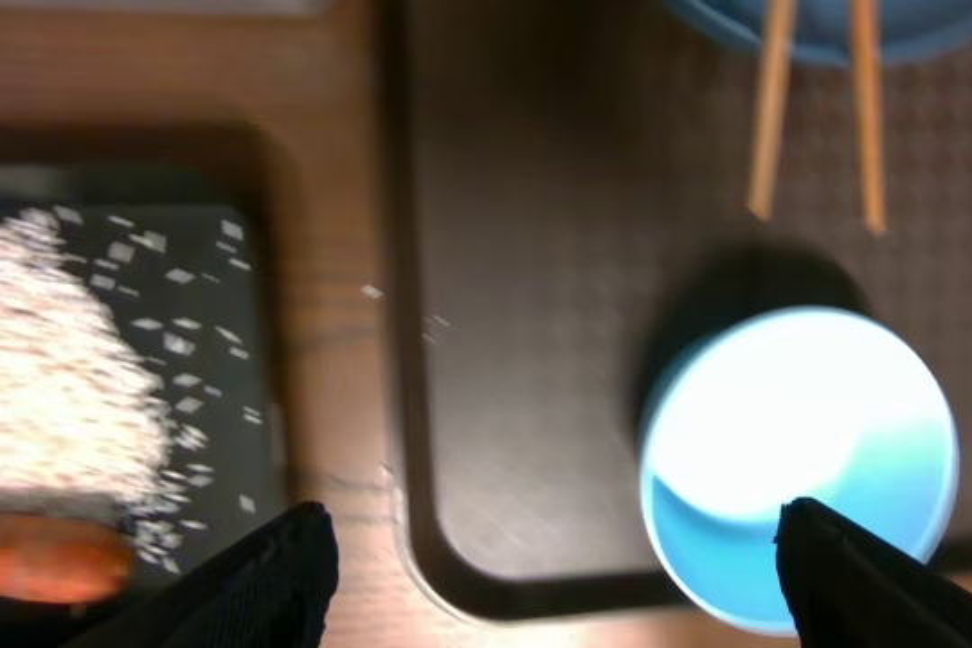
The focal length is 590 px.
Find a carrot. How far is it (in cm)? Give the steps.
Position in the image: (45, 558)
Edges: (47, 601), (53, 518)
Size in the image = √((53 - 47)² + (601 - 518)²) = 83 px
True size ≈ 2.9 cm
Depth = focal length × true size / size in the image = 590 × 2.9 / 83 = 20.6 cm
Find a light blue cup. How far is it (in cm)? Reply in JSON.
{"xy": [796, 407], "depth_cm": 25.2}
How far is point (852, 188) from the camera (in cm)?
24.9
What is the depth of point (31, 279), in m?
0.214
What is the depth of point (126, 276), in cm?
21.8
